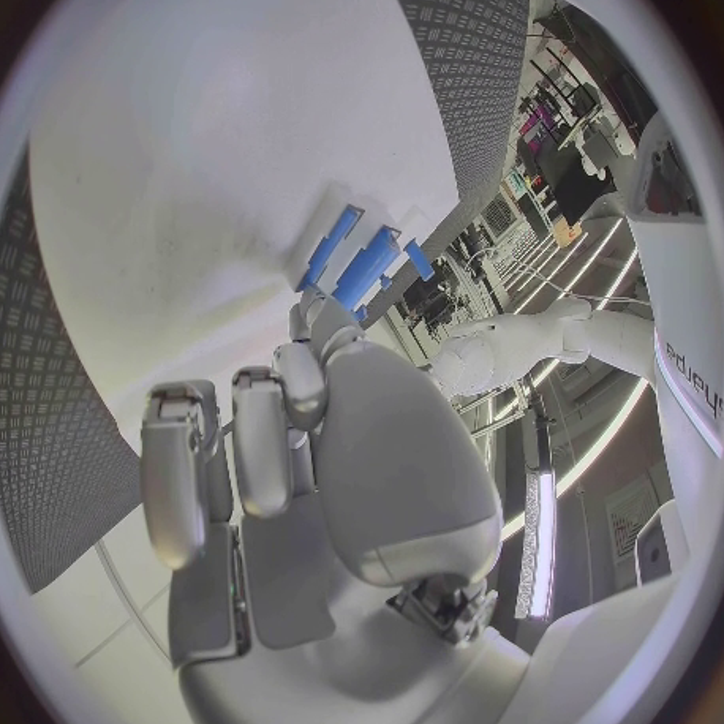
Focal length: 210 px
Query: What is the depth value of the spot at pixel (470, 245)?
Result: 28.0 inches
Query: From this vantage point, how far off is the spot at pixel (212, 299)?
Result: 3.5 inches
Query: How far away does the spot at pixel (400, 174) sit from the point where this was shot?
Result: 4.8 inches
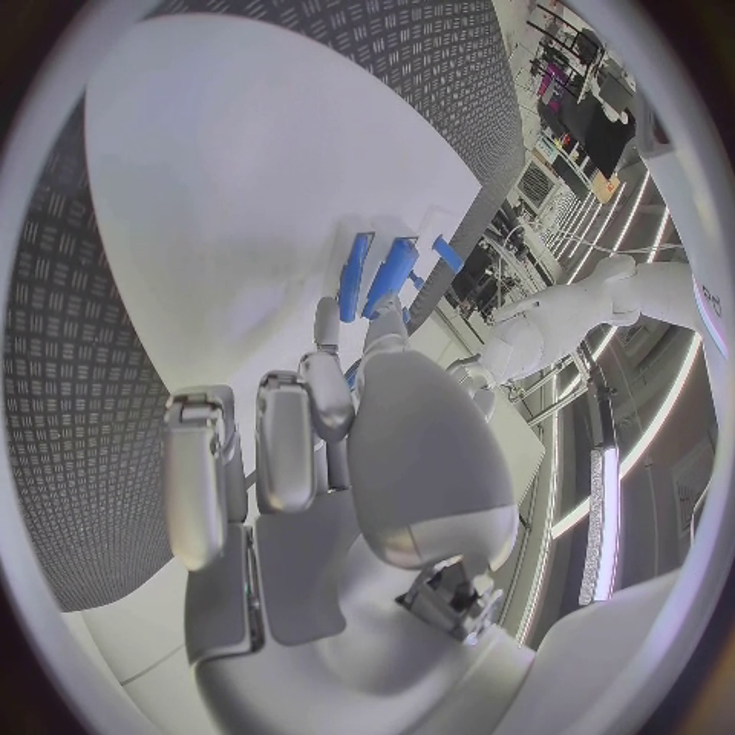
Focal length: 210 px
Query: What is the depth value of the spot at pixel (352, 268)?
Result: 4.9 inches
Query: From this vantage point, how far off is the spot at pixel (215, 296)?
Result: 3.2 inches
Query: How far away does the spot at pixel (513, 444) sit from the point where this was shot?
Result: 40.5 inches
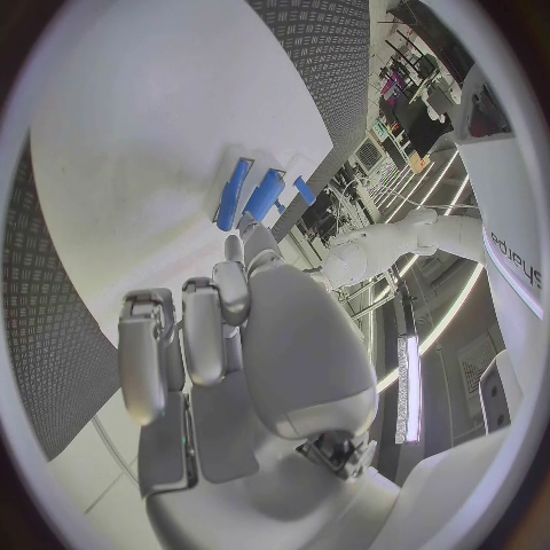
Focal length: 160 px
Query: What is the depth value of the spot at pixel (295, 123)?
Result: 5.0 inches
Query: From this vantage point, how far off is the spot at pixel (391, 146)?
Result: 86.6 inches
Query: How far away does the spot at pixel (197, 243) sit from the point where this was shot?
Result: 6.4 inches
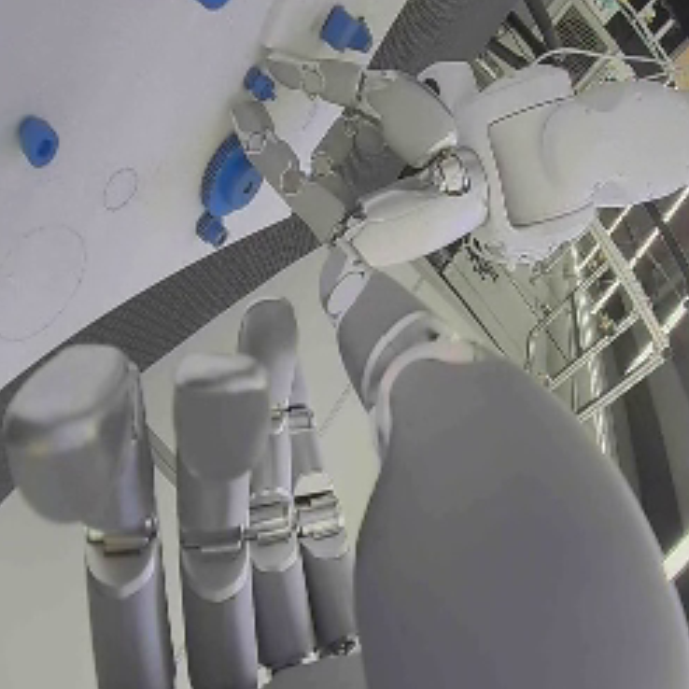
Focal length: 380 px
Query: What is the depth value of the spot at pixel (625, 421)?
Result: 82.9 inches
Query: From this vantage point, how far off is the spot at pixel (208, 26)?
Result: 6.9 inches
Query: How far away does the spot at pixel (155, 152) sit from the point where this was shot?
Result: 8.2 inches
